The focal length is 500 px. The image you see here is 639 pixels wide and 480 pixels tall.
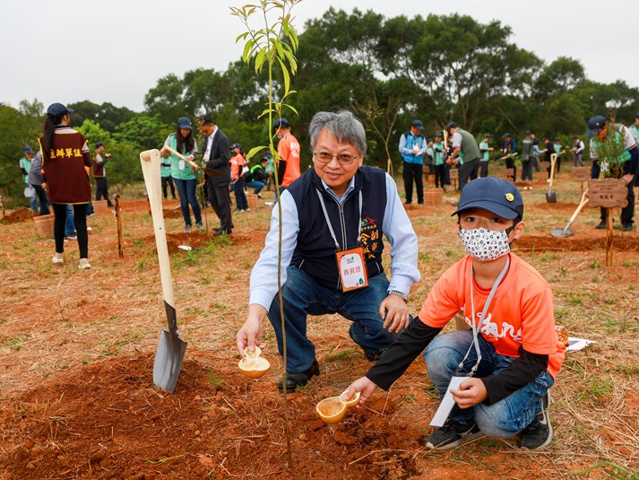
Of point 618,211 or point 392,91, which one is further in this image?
point 392,91

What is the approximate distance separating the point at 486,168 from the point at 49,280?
13.0m

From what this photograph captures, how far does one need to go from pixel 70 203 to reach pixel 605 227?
24.0 feet

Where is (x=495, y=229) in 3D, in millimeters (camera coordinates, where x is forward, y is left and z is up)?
(1987, -713, 44)

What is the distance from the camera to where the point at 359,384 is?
205 centimetres

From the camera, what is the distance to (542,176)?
22009mm

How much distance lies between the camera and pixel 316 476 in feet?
6.59

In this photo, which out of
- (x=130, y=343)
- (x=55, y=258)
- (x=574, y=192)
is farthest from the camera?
(x=574, y=192)

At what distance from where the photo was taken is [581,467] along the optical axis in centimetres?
199

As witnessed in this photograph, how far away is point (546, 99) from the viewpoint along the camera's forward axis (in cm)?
3049

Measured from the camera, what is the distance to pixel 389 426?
236 centimetres

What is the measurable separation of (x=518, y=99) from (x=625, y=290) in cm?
2808

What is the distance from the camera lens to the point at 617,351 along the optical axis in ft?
9.98

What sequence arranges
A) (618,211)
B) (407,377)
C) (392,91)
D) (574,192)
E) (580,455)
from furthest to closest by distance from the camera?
1. (392,91)
2. (574,192)
3. (618,211)
4. (407,377)
5. (580,455)

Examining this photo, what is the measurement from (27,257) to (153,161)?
600 cm

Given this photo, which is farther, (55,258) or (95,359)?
(55,258)

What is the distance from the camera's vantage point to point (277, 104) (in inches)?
66.3

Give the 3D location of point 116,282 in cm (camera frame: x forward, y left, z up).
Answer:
(561, 226, -47)

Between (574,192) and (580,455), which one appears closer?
(580,455)

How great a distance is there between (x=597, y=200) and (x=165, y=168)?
6.98 metres

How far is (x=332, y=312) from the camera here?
9.71 ft

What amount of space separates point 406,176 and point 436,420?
32.1 ft

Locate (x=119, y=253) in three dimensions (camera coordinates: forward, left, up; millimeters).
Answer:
(6863, 2715, -185)
